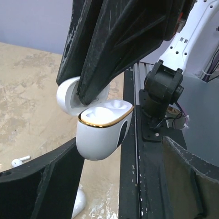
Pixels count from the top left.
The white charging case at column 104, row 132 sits 5 cm from the gripper's fingertips.
